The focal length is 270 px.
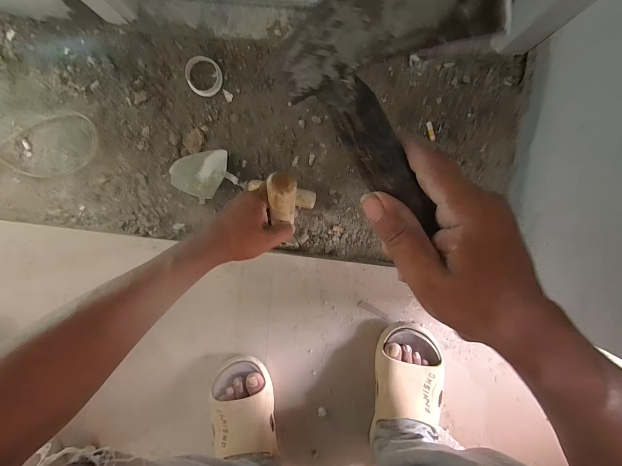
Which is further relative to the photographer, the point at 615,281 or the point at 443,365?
the point at 443,365

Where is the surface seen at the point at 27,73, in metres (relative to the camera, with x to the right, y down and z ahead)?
(-0.525, -0.296, 0.505)

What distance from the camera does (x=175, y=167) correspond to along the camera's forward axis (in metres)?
0.51

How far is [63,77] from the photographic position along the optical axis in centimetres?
49.9

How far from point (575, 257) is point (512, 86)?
0.29 m

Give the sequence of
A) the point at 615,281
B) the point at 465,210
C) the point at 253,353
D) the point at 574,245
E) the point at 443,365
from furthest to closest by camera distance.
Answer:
the point at 253,353 > the point at 443,365 > the point at 574,245 > the point at 615,281 > the point at 465,210

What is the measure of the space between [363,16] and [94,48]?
598 mm

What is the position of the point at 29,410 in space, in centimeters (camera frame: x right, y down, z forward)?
(-19.4, 12.2, 18.8)

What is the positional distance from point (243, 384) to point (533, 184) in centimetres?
55.1

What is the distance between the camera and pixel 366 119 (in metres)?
0.15

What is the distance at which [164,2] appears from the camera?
45.4 cm

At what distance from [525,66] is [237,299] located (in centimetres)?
60.5

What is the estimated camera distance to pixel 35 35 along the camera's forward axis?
1.624ft

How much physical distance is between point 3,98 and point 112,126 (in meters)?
0.21

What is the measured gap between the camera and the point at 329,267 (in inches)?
18.55

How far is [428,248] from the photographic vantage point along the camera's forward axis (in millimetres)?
159

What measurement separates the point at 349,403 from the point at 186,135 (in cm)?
57.6

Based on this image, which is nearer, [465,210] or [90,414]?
[465,210]

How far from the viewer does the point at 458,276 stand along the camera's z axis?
5.74 inches

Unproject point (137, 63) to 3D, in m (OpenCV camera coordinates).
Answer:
(-0.313, -0.306, 0.491)

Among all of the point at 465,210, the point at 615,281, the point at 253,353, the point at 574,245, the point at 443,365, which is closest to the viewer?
the point at 465,210

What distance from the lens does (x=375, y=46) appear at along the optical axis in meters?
0.13

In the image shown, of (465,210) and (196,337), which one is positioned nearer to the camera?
(465,210)
